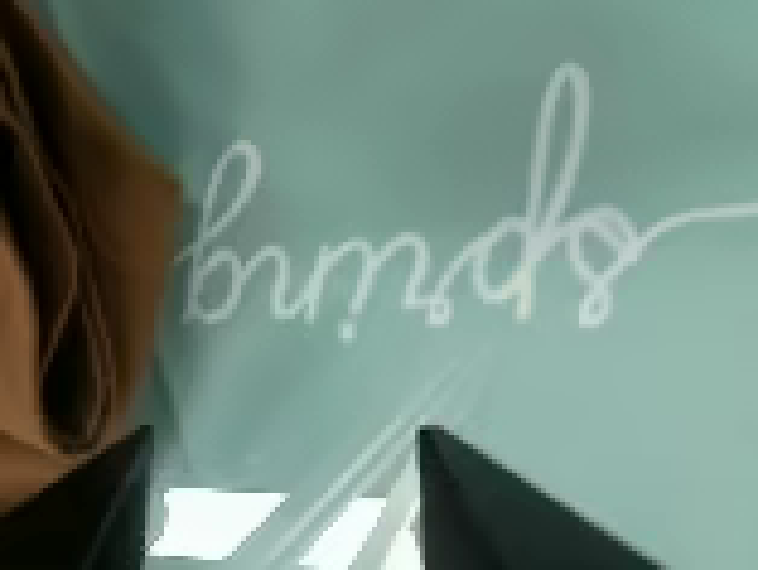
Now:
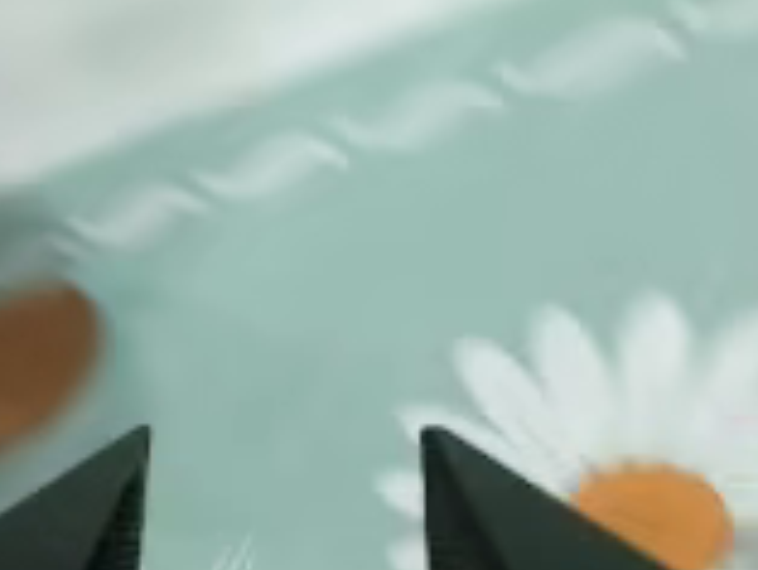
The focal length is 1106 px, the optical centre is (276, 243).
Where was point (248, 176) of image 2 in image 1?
out of view
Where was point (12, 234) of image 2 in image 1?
out of view
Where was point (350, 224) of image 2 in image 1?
out of view
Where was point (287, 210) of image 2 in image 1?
out of view
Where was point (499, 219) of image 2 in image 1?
out of view
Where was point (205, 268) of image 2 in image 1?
out of view
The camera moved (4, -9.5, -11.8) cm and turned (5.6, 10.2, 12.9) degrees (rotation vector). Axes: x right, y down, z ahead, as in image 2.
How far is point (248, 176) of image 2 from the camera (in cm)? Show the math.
In image 1: out of view, so can't triangulate
Depth by eye ≈ 26.4 cm
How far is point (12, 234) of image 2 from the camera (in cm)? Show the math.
In image 1: out of view, so can't triangulate
Depth by eye ≈ 28.7 cm
